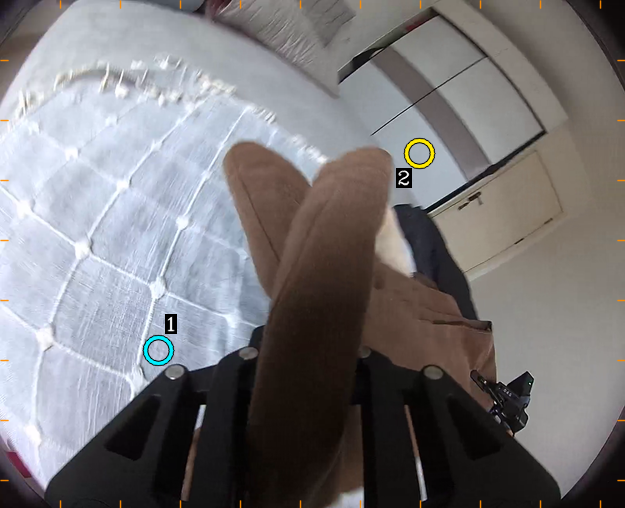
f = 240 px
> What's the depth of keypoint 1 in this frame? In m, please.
about 0.13 meters
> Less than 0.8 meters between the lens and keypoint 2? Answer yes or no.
no
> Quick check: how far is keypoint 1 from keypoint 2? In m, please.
about 2.34 meters
